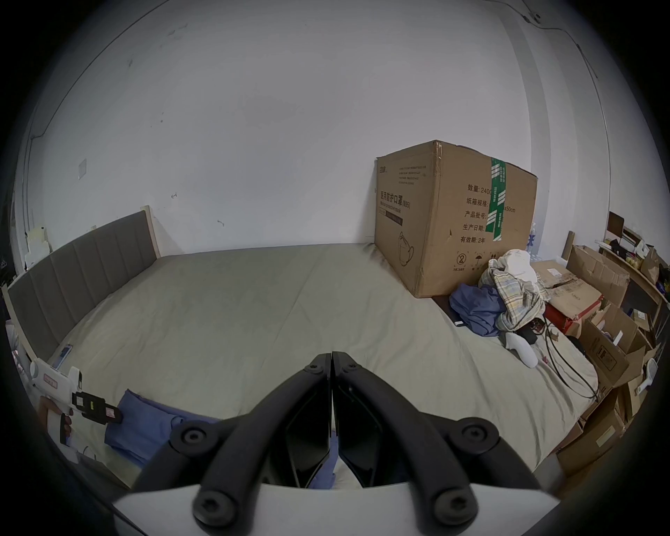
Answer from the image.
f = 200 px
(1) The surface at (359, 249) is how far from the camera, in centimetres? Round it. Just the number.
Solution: 105
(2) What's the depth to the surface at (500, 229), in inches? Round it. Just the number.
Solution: 21
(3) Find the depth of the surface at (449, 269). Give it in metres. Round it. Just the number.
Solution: 0.59
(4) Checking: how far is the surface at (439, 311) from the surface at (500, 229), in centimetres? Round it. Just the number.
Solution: 38
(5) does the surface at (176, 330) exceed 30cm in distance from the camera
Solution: yes
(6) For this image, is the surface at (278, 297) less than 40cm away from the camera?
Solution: no
